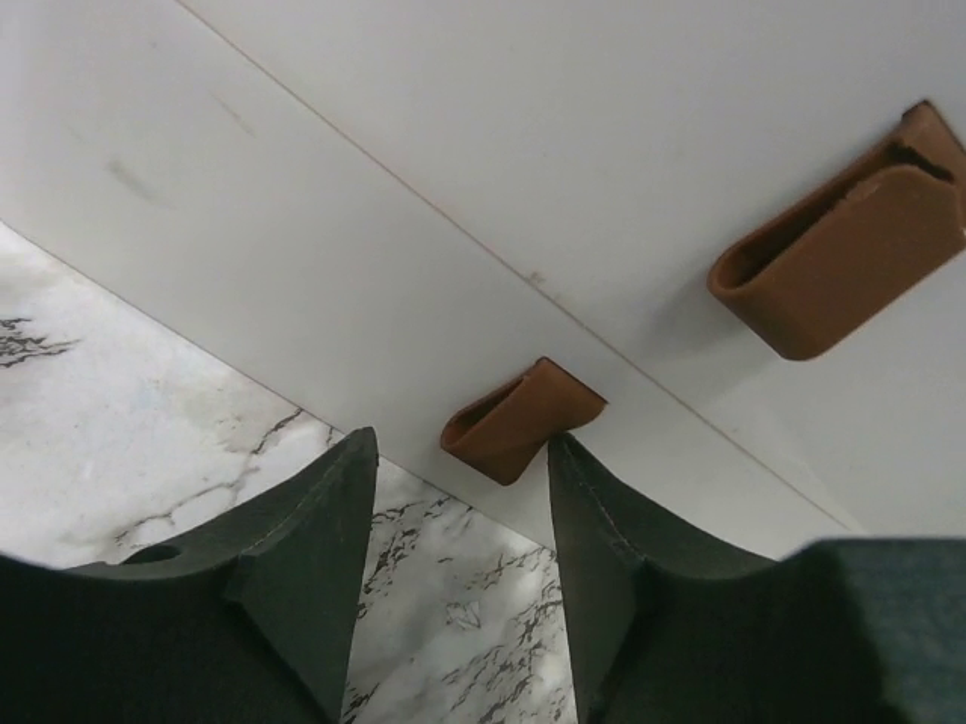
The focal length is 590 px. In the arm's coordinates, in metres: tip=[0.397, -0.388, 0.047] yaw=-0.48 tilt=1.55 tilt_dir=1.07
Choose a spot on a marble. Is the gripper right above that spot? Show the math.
Marble: pixel (136, 436)
Spot straight below the gripper: (461, 444)
Offset right in the picture ~ -0.067 m
Offset up in the picture ~ -0.009 m
Picture right, in the arm's axes = (cos(yaw), sin(yaw)) = (cos(-0.48), sin(-0.48)) = (0.887, -0.462)
Picture up, in the arm's axes = (-sin(yaw), cos(yaw)) = (0.462, 0.887)
Move = offset right * picture right + offset up * picture up = -0.067 * (0.887, -0.462) + (-0.009) * (0.462, 0.887) = (-0.064, 0.023) m
Goal = tip + move = (0.397, -0.388) + (-0.064, 0.023) = (0.333, -0.365) m
Distance to move = sqrt((-0.064)**2 + 0.023**2) = 0.068 m
Lined up (within 0.02 m)? 0.068 >= 0.02, so no
